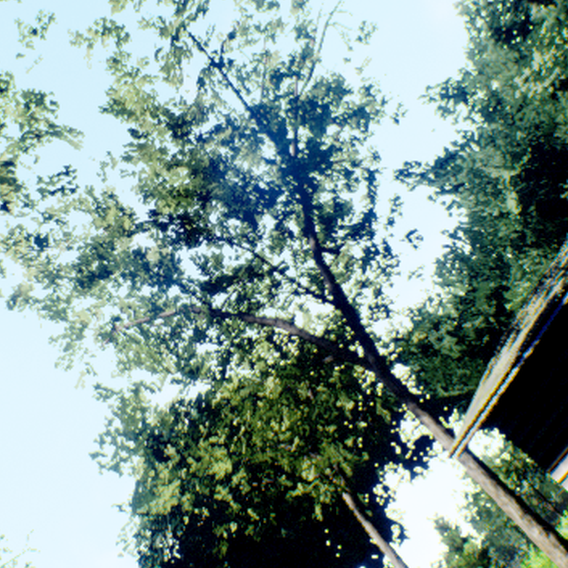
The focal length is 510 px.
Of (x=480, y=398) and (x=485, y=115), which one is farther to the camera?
(x=485, y=115)

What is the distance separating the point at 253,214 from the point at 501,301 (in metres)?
40.7

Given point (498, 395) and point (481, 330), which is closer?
point (498, 395)

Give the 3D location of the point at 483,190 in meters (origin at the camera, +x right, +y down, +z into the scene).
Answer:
(11.18, -5.69, 31.87)

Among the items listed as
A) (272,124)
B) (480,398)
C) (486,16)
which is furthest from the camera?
(486,16)

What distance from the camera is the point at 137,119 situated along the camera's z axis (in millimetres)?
17913

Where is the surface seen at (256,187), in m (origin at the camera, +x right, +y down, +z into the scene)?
(-1.23, -3.91, 20.11)

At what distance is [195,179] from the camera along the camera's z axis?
18077 millimetres

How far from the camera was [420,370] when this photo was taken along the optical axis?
192 ft

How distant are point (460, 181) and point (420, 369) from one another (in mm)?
26535

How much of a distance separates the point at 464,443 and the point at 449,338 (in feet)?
141

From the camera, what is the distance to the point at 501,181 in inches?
1246

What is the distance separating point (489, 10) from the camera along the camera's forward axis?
122ft

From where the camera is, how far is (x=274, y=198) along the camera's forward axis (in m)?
19.1

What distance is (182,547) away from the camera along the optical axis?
137 ft

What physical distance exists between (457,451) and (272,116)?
14.8 m

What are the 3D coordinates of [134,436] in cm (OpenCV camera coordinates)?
(-1282, 1251, 4285)

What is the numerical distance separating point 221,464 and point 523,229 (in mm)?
22623

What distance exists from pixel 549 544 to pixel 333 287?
941 centimetres

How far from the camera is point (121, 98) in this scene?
18.2 m

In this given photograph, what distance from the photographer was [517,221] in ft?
102

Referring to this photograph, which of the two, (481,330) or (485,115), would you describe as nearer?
(485,115)

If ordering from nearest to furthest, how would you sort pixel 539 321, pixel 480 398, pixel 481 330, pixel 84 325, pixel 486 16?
pixel 539 321 < pixel 480 398 < pixel 84 325 < pixel 486 16 < pixel 481 330
